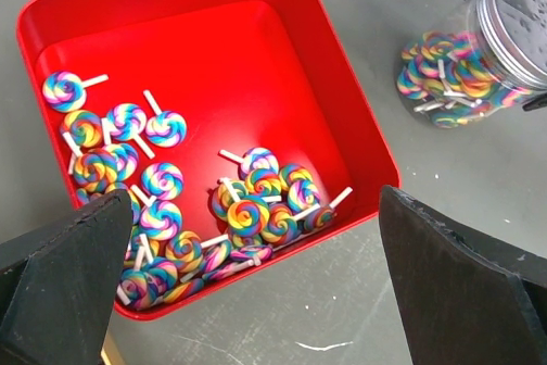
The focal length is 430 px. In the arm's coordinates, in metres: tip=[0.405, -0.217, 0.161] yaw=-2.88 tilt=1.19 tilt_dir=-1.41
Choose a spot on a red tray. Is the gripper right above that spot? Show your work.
Red tray: pixel (224, 3)
Going straight down, the gripper lands at: (208, 234)
Gap right in the picture ~ 0.006 m
Gap up in the picture ~ 0.171 m
Picture right, in the arm's axes = (cos(yaw), sin(yaw)) = (cos(-2.88), sin(-2.88)) = (-0.966, -0.259)
Picture up, in the arm's axes = (-sin(yaw), cos(yaw)) = (0.259, -0.966)
Move = gap right * picture right + gap up * picture up = 0.006 * (-0.966, -0.259) + 0.171 * (0.259, -0.966) = (0.038, -0.167) m
Goal = tip + move = (0.405, -0.217) + (0.038, -0.167) = (0.443, -0.384) m
Distance to move = sqrt(0.038**2 + (-0.167)**2) = 0.171 m
Lined up (within 0.02 m)? 0.171 >= 0.02, so no
